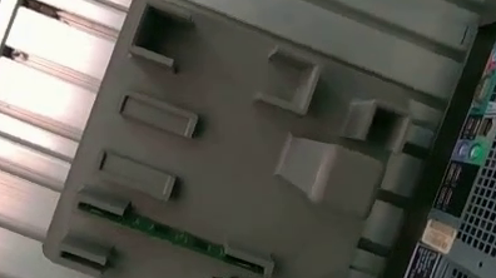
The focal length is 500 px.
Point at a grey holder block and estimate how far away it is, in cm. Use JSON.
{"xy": [375, 122], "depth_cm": 35.1}
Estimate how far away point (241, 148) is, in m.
0.363
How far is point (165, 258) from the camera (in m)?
0.362
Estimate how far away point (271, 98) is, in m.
0.325
